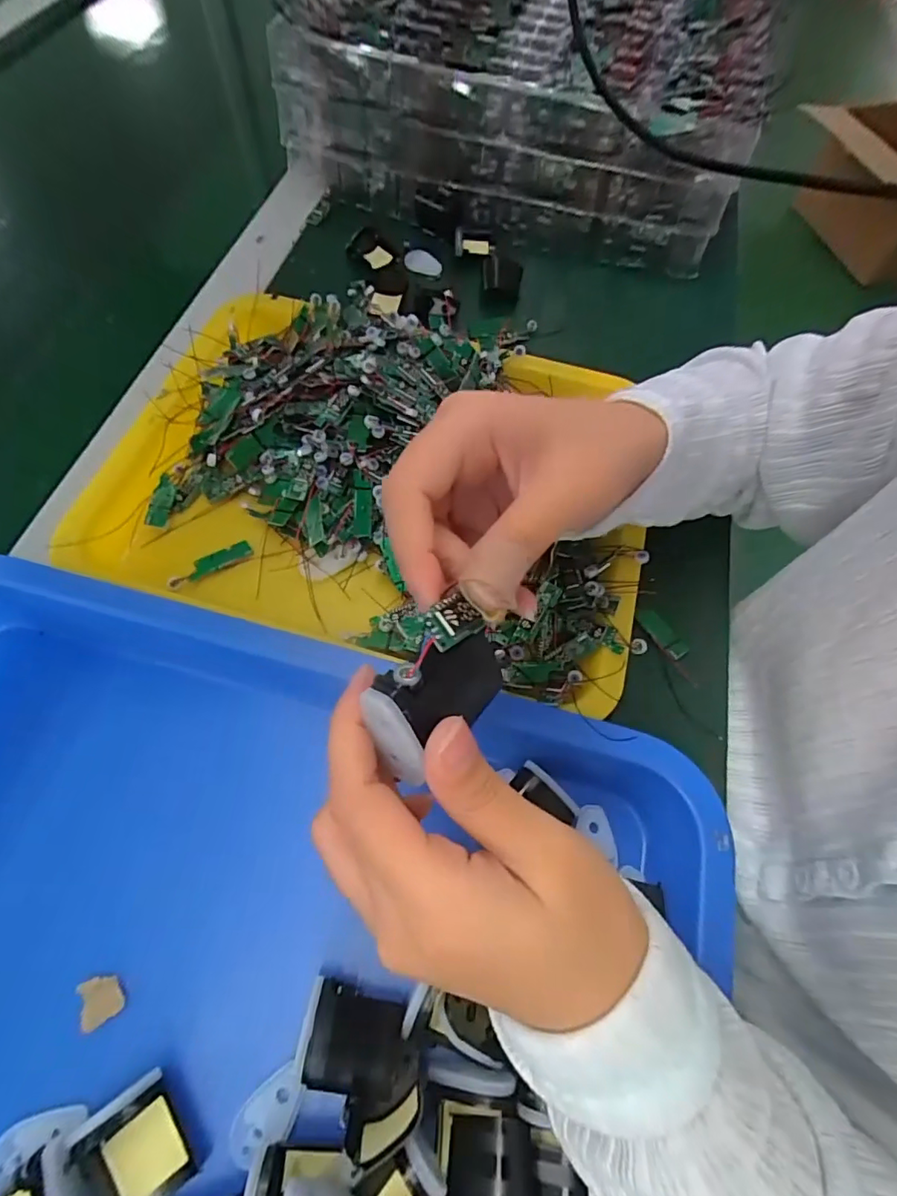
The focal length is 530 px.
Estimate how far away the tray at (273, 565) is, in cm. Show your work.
Endpoints: (55, 527), (625, 688)
Real size ≈ 38.1 cm
Apparent size = √((625 - 55)² + (688 - 527)²) = 592 px
Depth = focal length · real size / apparent size = 530 · 38.1 / 592 = 34.1 cm
